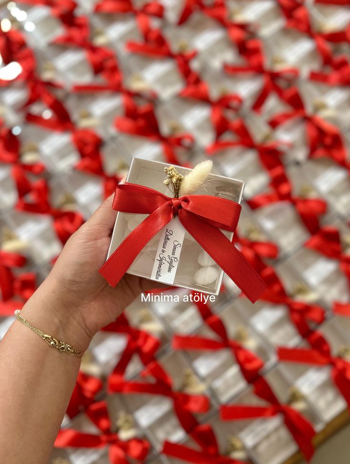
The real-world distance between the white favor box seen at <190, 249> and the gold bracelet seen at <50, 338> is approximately 12.8 centimeters.
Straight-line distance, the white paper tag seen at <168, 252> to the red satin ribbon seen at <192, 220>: 2.8 centimeters.
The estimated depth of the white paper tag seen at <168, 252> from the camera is 45.0 centimeters.
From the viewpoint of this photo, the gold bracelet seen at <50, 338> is 48.8 centimeters away.
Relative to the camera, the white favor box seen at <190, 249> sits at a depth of 46.2 centimeters.
